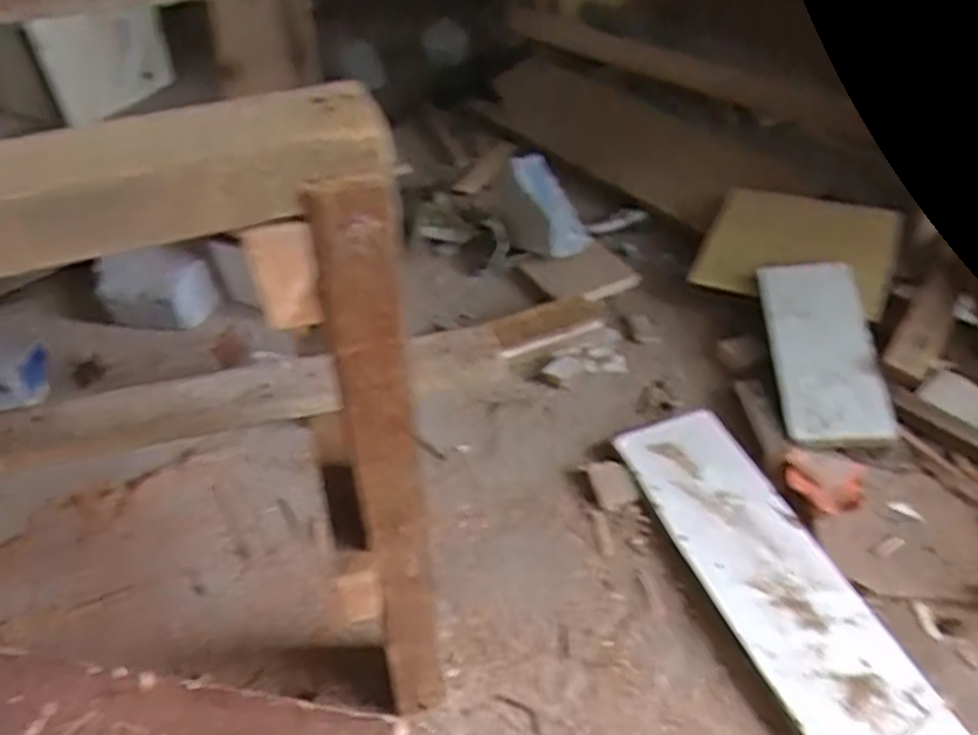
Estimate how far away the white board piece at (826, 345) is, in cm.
93.5
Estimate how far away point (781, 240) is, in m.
1.042
